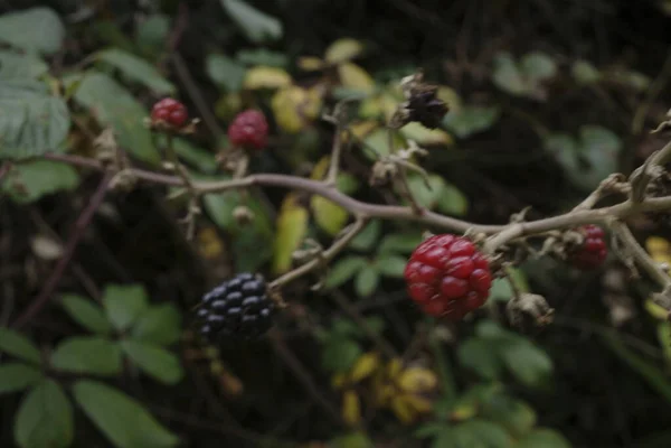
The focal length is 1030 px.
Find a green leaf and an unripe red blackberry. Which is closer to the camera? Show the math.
Green leaf: at (117, 114), depth ≈ 29.7 cm
Unripe red blackberry: at (447, 277), depth ≈ 20.9 cm
Depths: 20.9 < 29.7
Closer: unripe red blackberry
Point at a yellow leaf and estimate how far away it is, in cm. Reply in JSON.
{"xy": [289, 232], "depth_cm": 34.4}
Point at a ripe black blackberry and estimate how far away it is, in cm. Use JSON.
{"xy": [236, 309], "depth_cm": 24.0}
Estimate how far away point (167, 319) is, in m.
0.356
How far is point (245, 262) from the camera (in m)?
0.354
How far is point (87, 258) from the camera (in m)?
0.432
